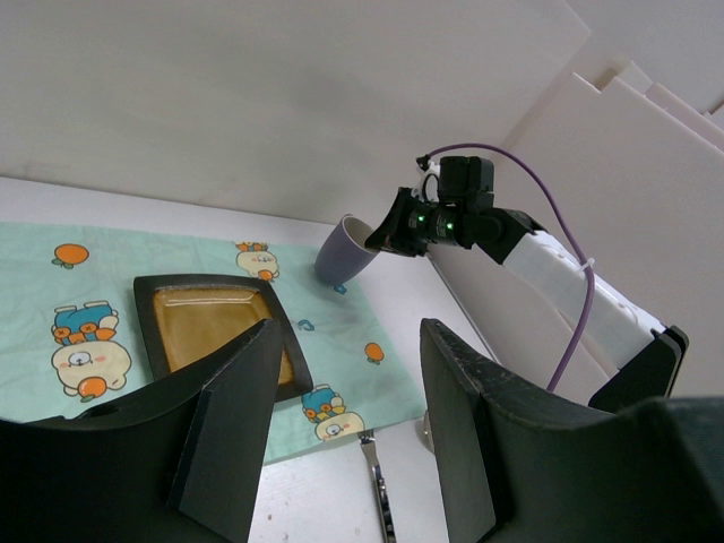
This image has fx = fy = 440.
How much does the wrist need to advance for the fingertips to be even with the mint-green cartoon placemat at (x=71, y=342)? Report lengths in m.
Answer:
0.160 meters ahead.
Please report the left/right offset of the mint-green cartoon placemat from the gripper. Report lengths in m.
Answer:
Probably 0.305 meters to the left.
